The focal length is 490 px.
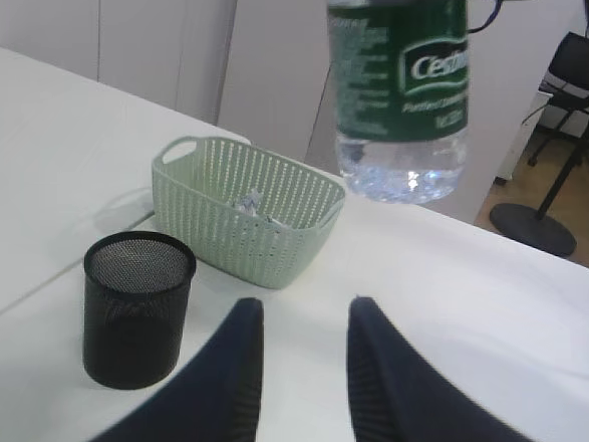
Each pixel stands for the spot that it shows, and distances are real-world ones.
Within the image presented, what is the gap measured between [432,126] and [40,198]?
56.4cm

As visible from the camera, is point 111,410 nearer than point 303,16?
Yes

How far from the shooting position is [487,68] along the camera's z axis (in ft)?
5.92

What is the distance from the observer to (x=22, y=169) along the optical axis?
2.218 feet

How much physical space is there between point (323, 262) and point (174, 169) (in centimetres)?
22.5

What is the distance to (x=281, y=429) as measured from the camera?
0.41 metres

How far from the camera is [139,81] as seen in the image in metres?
1.46

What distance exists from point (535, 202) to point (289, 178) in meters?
3.05

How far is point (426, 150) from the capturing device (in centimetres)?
21.1

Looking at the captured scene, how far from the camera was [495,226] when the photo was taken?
2.77 meters

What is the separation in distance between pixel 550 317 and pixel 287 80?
1.53 m

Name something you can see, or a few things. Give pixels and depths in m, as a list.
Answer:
- basket (248, 221): 0.519 m
- bottle (399, 90): 0.198 m
- pen holder (137, 304): 0.377 m

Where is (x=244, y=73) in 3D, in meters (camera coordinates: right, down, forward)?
(-0.200, -0.586, 1.955)

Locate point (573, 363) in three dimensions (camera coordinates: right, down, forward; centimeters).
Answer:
(32.6, 16.6, 58.5)

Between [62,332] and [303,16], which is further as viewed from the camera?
[303,16]

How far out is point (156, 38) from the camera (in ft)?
4.73

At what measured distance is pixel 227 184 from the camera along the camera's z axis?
687 millimetres

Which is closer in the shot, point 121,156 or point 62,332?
point 62,332
